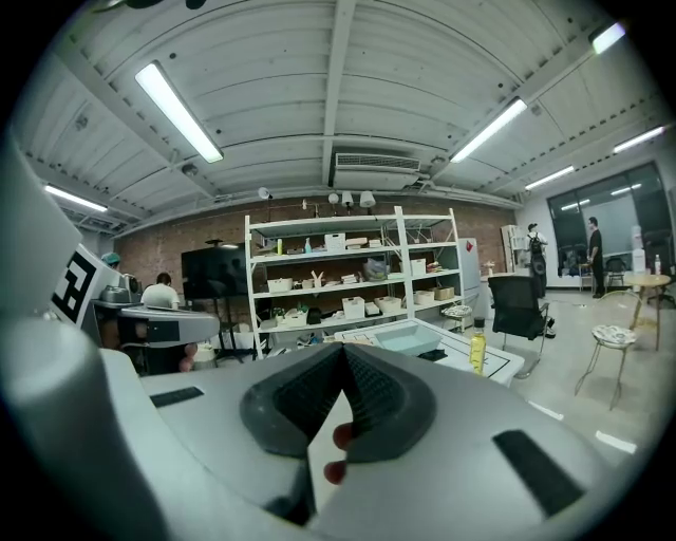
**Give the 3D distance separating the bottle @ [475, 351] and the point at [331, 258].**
Roughly 2.29 meters

